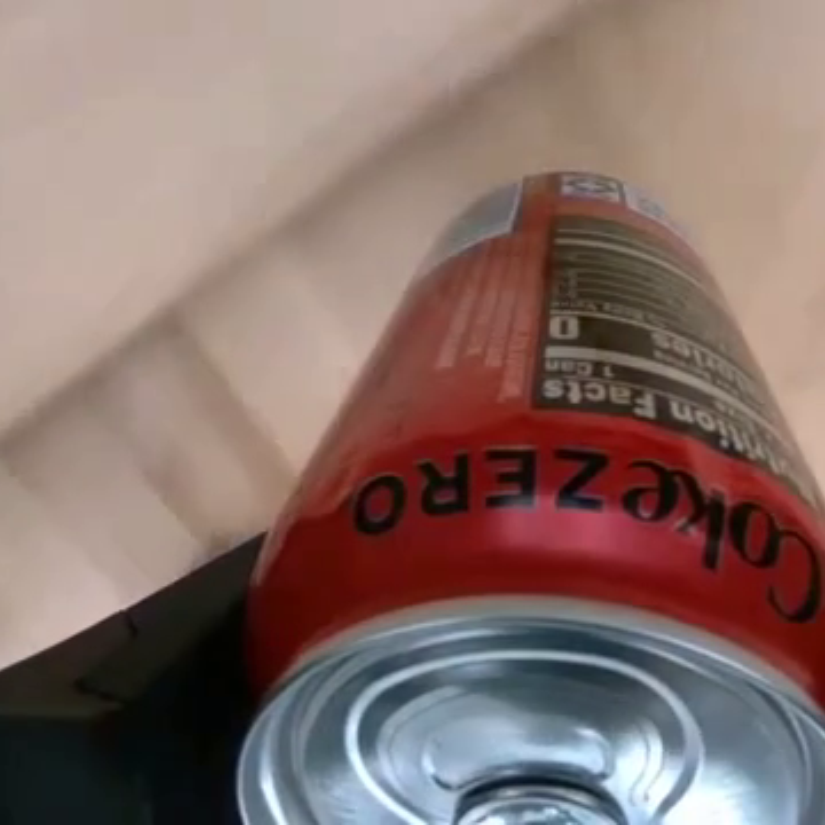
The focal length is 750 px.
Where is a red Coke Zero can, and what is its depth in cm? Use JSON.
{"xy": [553, 459], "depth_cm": 6.4}
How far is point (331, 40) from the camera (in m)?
0.14
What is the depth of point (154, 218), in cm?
16.4
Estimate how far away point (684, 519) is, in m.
0.06
